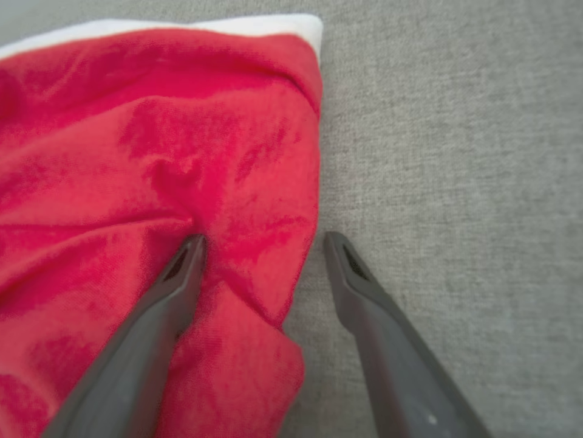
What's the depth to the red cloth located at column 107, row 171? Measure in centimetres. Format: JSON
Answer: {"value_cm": 9.0}
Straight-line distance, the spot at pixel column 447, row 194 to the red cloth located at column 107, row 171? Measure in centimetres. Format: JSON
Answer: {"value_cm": 10.6}
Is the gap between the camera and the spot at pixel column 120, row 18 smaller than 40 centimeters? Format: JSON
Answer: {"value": true}
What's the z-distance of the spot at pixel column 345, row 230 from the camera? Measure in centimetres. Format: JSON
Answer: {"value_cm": 9.9}
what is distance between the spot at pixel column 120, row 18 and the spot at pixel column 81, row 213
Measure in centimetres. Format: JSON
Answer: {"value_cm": 15.9}
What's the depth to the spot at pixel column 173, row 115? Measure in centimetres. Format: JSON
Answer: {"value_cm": 9.4}
